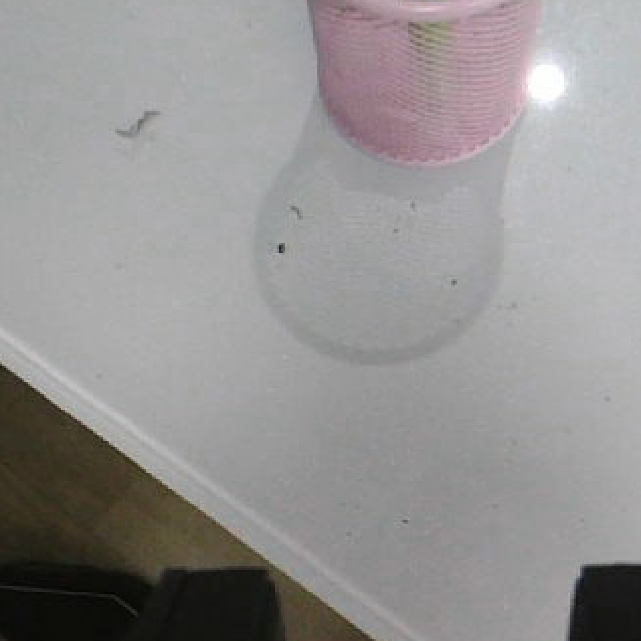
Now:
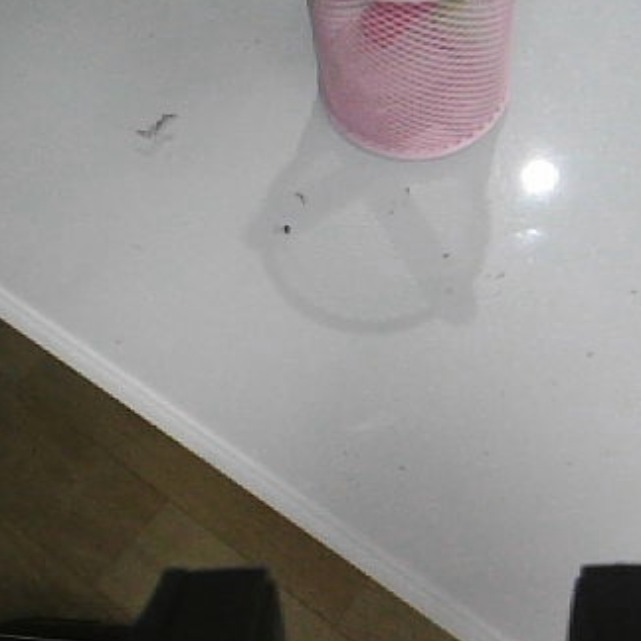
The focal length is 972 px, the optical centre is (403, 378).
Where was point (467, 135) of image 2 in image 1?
[481, 142]
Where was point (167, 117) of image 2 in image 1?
[149, 115]
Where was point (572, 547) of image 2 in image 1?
hidden
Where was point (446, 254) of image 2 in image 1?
[455, 277]
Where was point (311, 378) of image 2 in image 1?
[308, 417]
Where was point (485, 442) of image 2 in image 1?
[495, 491]
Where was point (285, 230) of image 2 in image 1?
[280, 249]
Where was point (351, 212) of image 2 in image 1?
[352, 228]
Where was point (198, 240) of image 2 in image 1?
[185, 258]
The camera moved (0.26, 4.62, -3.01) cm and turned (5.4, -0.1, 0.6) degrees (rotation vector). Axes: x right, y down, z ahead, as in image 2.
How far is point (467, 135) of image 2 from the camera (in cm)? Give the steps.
Match in image 1: (481, 142)
Lens distortion: small
With the camera's turn undone = (481, 142) rotated by (-5.4, 0.1, -0.6) degrees = (479, 236)
Parallax in y = 236 − 135 = 101 px
Pixels from centre = 236 − 378 = -142 px
Depth = (focal length × move down − pixels from centre × move ahead) / parallax = (972 × 4.62 − (-142) × (-3.01)) / 101 = (4490.64 − 427.42) / 101 = 4063.22 / 101 = 40.2 cm
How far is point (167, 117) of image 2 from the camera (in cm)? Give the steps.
Match in image 1: (149, 115)
Lens distortion: small
With the camera's turn undone = (149, 115) rotated by (-5.4, 0.1, -0.6) degrees = (154, 214)
Parallax in y = 214 − 117 = 97 px
Pixels from centre = 214 − 378 = -164 px
Depth = (focal length × move down − pixels from centre × move ahead) / parallax = (972 × 4.62 − (-164) × (-3.01)) / 97 = (4490.64 − 493.64) / 97 = 3997 / 97 = 41.2 cm
